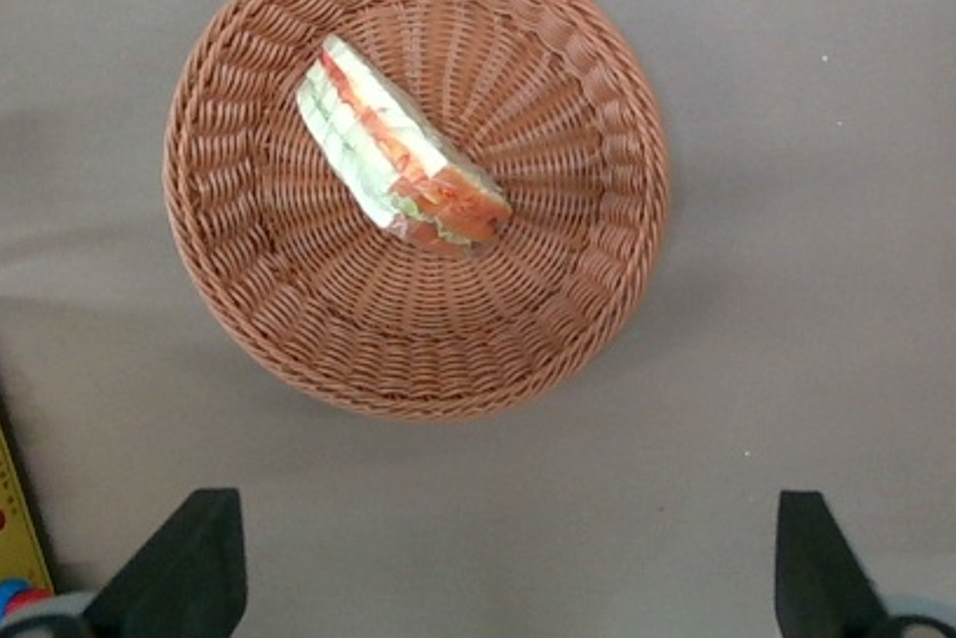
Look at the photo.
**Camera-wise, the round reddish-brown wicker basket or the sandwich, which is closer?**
sandwich

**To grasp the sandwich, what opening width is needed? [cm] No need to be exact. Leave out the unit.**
5

